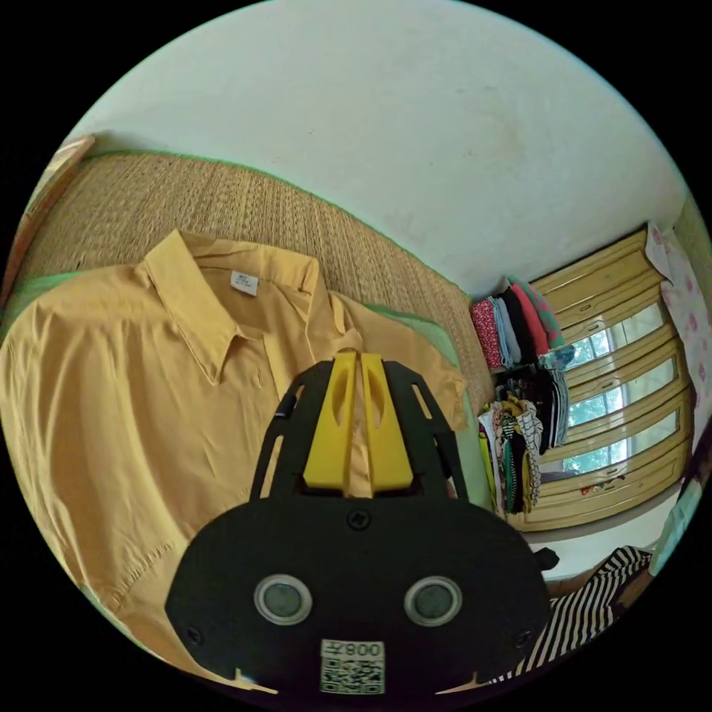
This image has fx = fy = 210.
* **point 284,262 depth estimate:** 21.8 cm
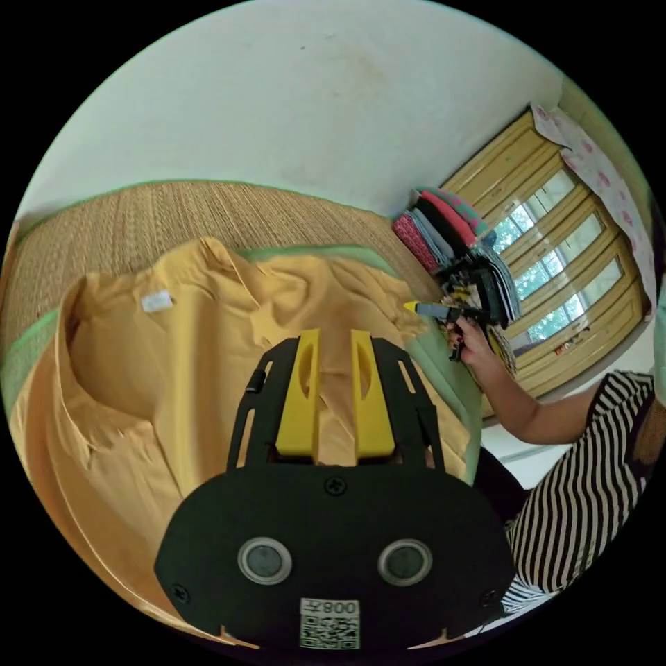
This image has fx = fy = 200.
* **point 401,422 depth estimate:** 7.0 cm
